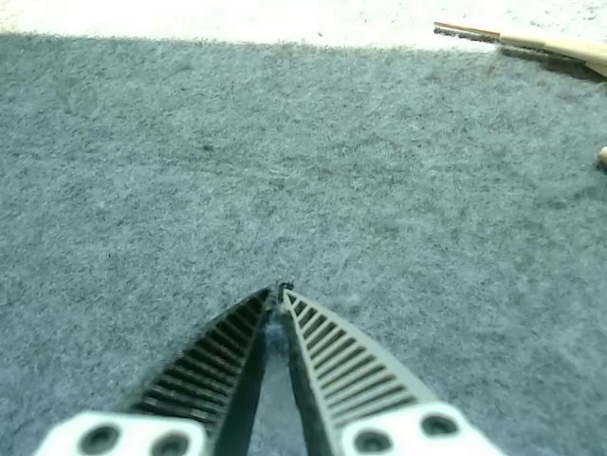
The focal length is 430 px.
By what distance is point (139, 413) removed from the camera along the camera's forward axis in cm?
8.0

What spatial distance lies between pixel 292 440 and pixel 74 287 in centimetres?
12.4

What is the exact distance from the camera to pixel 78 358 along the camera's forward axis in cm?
18.6

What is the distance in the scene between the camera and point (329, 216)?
0.193 m

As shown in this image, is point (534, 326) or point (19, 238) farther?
point (19, 238)

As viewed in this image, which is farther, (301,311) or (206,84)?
(206,84)

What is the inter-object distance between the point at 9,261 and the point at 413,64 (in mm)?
230

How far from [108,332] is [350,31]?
20.1 cm

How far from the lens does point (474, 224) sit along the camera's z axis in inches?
7.05

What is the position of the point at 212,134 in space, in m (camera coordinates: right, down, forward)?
(-0.049, -0.050, 0.229)

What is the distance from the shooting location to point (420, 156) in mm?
199

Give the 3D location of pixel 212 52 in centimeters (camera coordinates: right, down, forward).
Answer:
(-5.5, -10.5, 25.9)

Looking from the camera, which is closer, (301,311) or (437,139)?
(301,311)

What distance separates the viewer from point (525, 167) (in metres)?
0.186

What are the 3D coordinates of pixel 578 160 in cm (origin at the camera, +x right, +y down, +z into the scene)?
(11.7, -2.9, 18.3)

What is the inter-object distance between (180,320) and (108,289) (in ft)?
0.134

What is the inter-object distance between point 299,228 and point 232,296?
1.66 inches

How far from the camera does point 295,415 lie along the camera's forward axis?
15.9 centimetres

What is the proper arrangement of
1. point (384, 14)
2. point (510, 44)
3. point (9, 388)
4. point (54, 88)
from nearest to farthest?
point (9, 388)
point (510, 44)
point (384, 14)
point (54, 88)

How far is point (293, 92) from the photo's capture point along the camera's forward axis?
0.758ft

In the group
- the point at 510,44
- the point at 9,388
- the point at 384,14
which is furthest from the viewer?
the point at 384,14

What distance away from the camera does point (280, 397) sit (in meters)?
0.164

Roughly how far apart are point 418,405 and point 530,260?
112 millimetres
